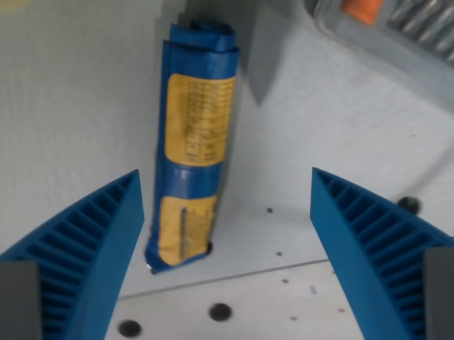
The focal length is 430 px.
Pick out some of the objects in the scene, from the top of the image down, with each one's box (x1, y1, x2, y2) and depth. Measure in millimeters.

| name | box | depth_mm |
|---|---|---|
| gray plastic case | [314, 0, 454, 110] | 223 |
| blue rolled plastic packet | [145, 21, 239, 272] | 211 |

